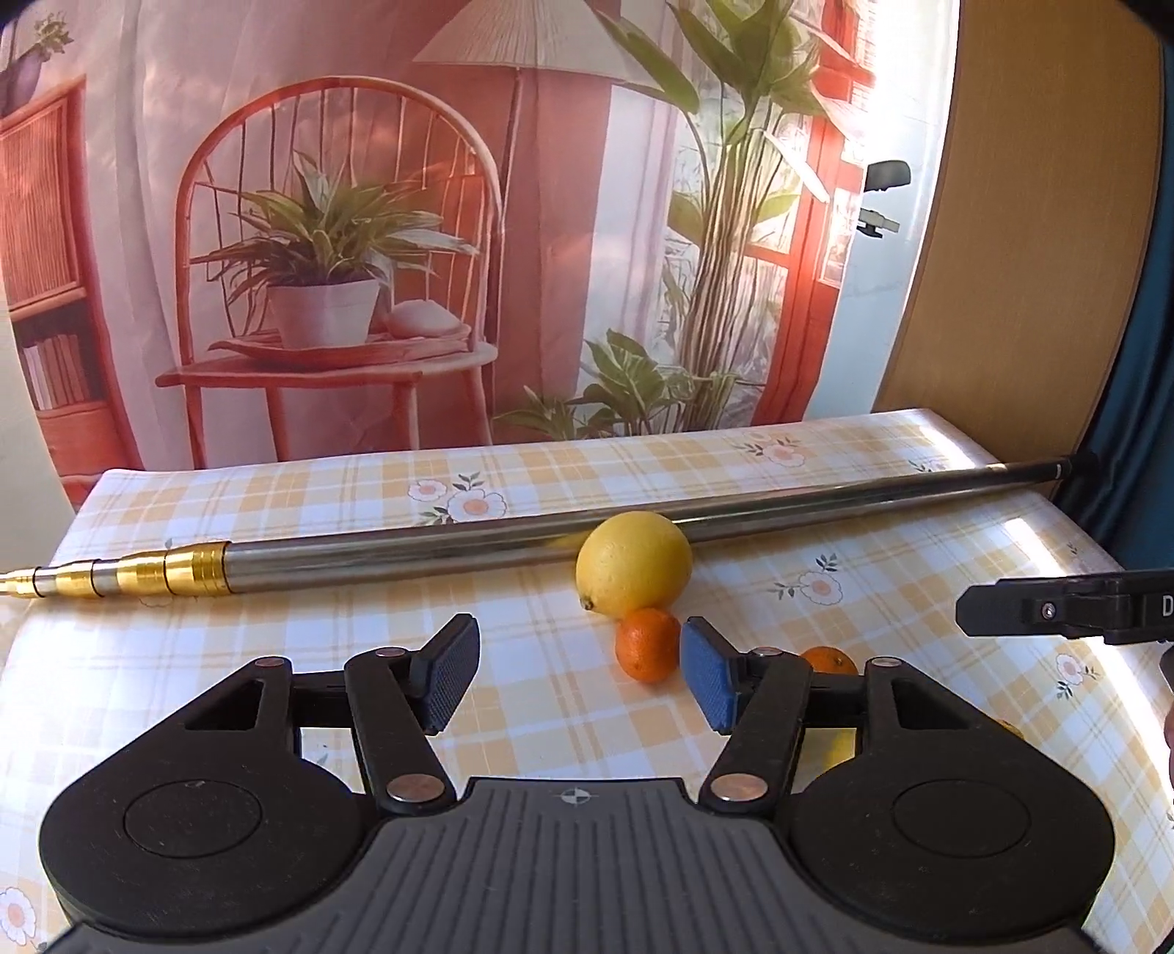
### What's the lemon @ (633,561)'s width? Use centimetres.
Something like 5.9cm.

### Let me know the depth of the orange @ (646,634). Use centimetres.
The camera is 24.5cm from the orange @ (646,634).

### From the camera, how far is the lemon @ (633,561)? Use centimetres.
Approximately 26.3cm.

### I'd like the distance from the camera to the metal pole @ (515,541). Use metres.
Maybe 0.302m.

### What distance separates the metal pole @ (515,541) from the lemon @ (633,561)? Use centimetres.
Just about 7.3cm.

